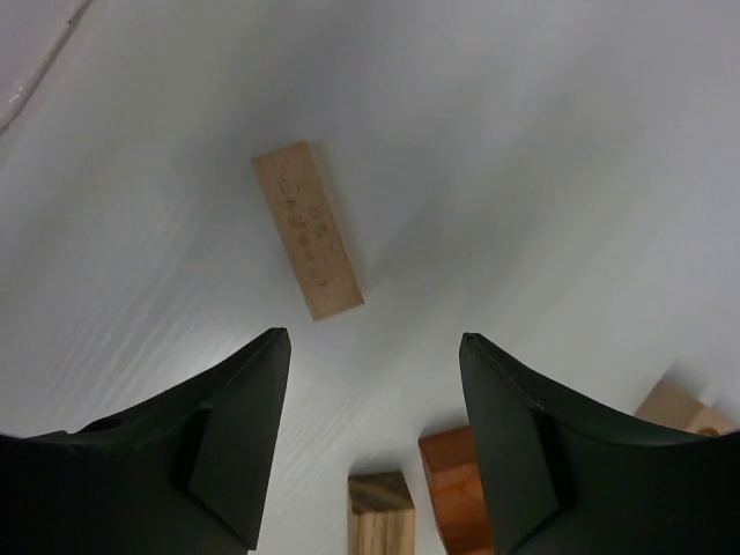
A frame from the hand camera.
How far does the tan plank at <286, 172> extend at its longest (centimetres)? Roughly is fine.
7 centimetres
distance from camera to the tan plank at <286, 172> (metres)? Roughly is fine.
0.19 metres
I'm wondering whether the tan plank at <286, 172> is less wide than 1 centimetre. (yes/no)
no
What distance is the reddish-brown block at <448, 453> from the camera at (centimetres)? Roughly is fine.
22 centimetres
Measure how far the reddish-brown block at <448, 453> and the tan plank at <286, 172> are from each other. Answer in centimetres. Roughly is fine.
15 centimetres
